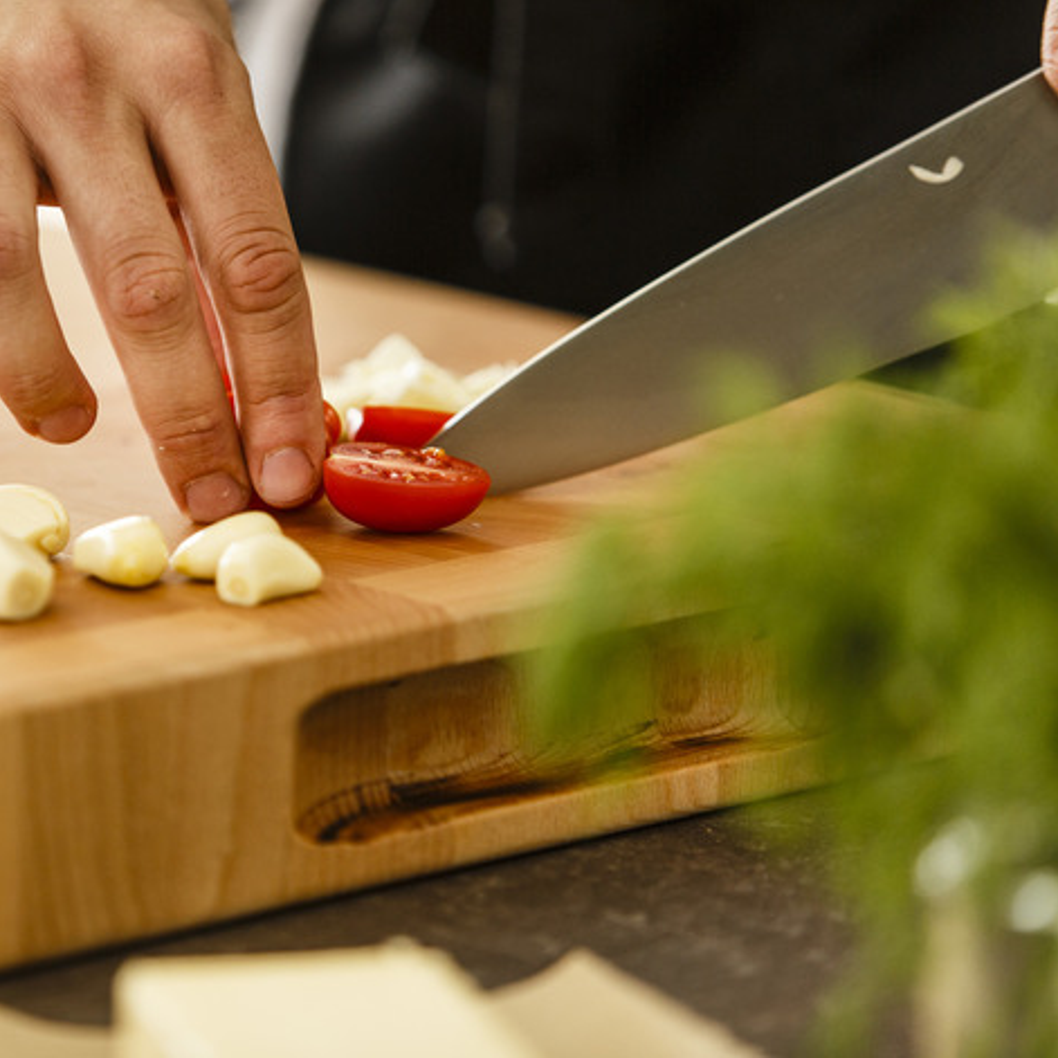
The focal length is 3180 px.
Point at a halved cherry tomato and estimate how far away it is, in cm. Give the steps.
Location: (400, 486)
Opposite edges: (324, 477), (486, 495)
Apparent span = sqrt((486 - 324)^2 + (495 - 477)^2) = 163 px
True span: about 3.4 cm
Depth = focal length * true span / apparent span = 3180 * 3.4 / 163 = 66.3 cm
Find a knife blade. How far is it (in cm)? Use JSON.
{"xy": [823, 286], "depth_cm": 70.3}
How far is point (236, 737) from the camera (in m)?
0.58
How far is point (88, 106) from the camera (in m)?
0.68
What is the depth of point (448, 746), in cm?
62.7
